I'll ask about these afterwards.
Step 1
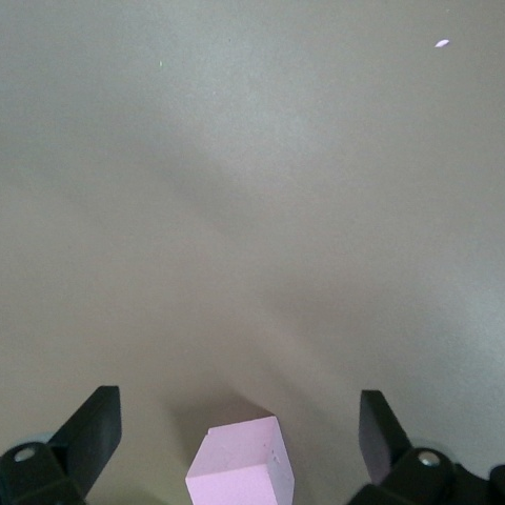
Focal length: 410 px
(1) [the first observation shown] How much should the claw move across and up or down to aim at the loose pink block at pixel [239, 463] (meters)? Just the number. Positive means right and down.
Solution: (-0.009, 0.095)
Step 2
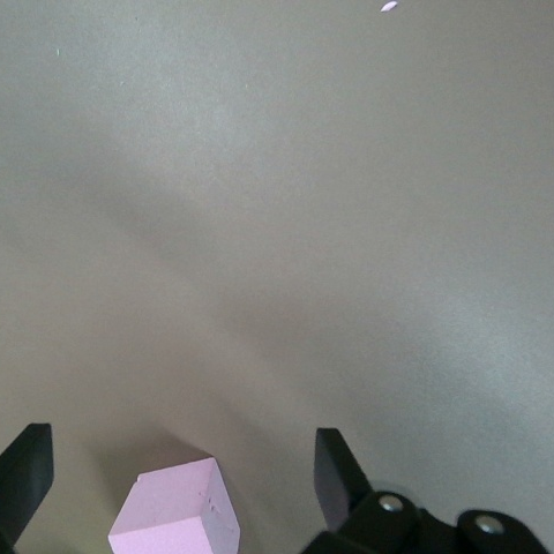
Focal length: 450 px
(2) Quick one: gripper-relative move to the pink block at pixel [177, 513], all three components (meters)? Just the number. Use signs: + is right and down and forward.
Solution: (-0.011, 0.087, 0.098)
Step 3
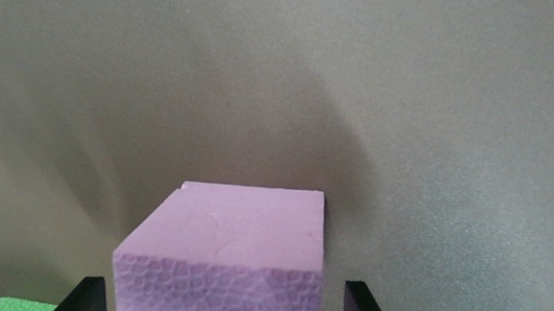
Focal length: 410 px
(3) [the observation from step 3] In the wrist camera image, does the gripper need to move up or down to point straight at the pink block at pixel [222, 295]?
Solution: up
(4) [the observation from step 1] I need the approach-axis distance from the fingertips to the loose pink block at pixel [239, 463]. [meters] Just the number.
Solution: 0.115
